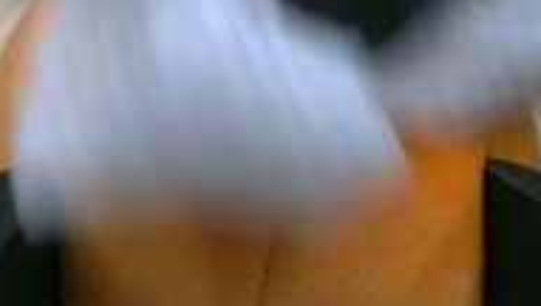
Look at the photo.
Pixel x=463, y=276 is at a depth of 9 centimeters.
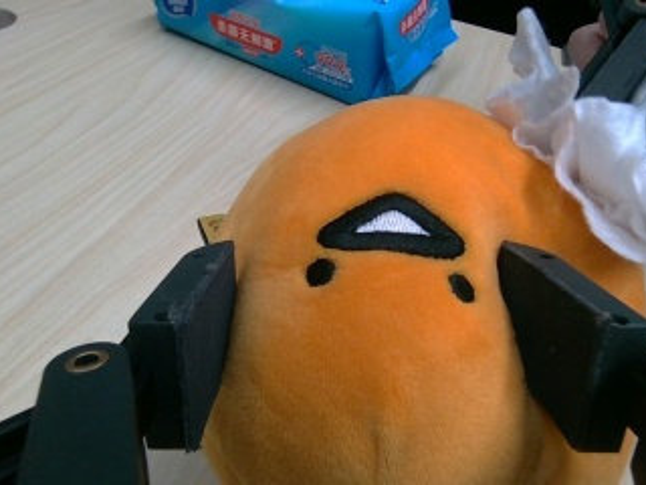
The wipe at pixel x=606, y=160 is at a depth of 10 centimeters.
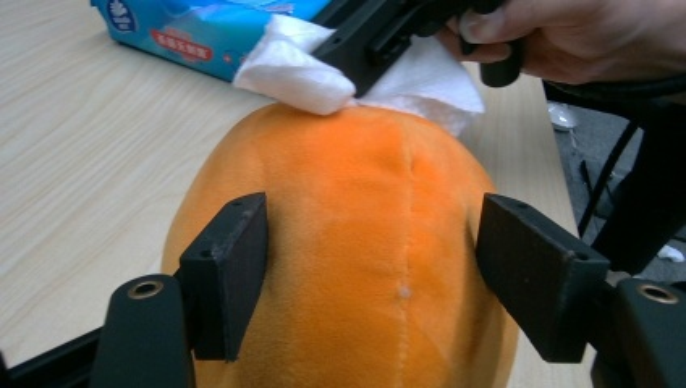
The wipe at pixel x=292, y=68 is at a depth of 10 centimeters.
